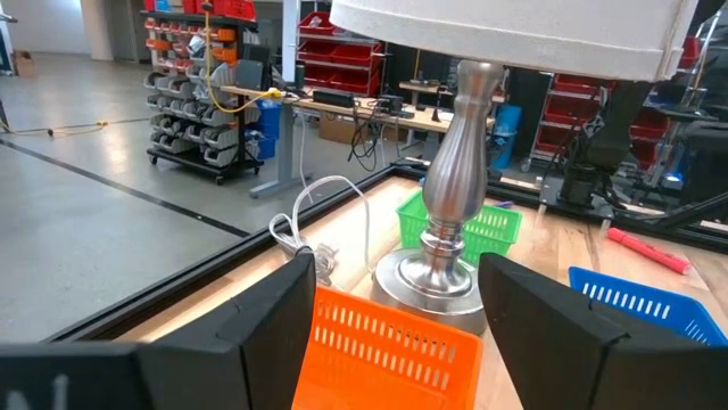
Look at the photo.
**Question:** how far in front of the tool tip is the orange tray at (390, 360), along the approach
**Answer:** 14.0 centimeters or so.

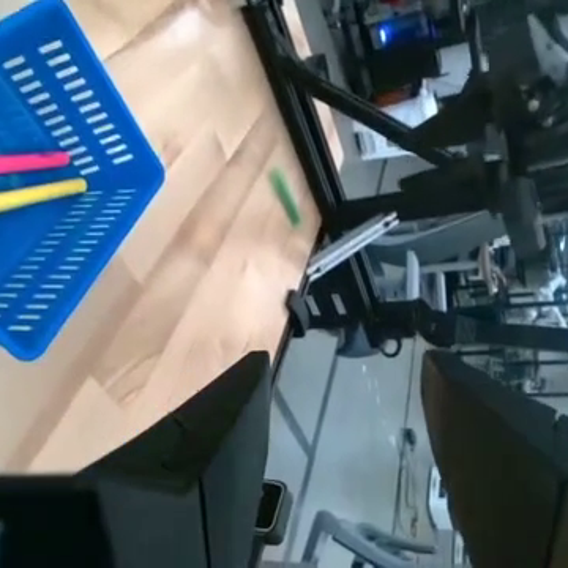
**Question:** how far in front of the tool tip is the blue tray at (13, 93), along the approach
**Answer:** 21.2 centimeters or so.

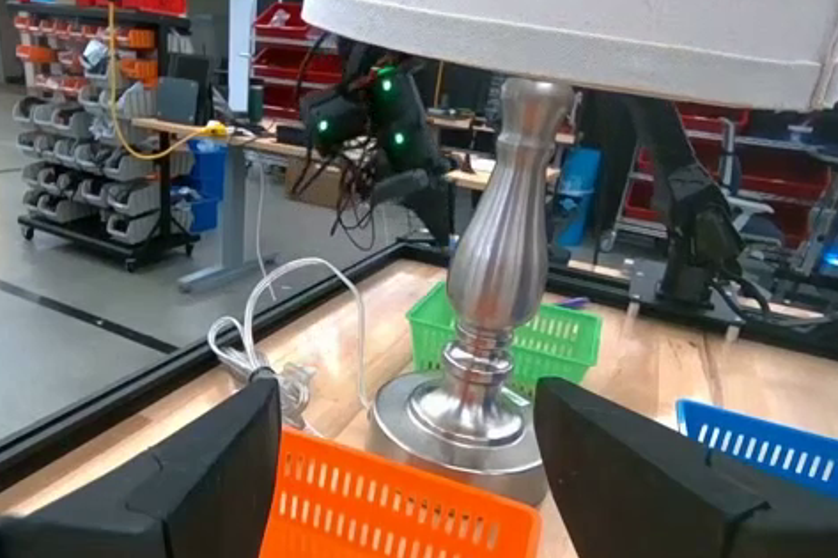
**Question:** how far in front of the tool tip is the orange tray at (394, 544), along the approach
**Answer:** 14.1 centimeters or so.

